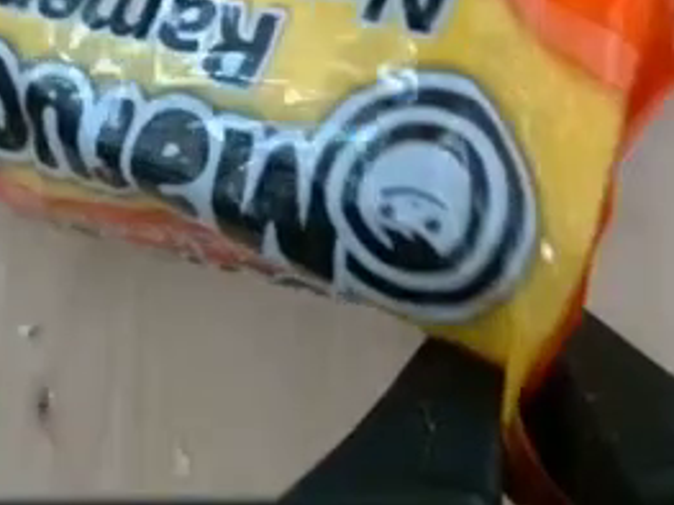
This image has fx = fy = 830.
> Need depth of the surface at 301,224 from the camera.
A. 50 millimeters
B. 86 millimeters
B
> How long would a straight line from the surface at 575,501 to the surface at 398,211 be?
A. 51 millimeters
B. 31 millimeters
B
> How far back from the lens is the surface at 329,234?
A. 143 millimeters
B. 85 millimeters
B
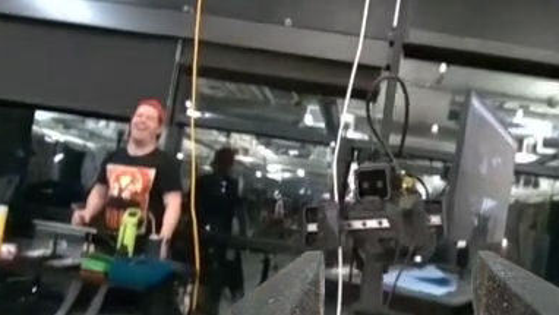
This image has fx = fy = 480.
> Need depth of the surface at 444,112 from the camera.
A. 1569 millimeters
B. 3382 millimeters
B
> How long would a straight line from the surface at 78,63 to the surface at 539,10 be?
A. 3251 millimeters
B. 6009 millimeters
A
> How far back from the lens is the surface at 286,248?
A. 1621 millimeters
B. 3486 millimeters
C. 351 millimeters
D. 754 millimeters
B
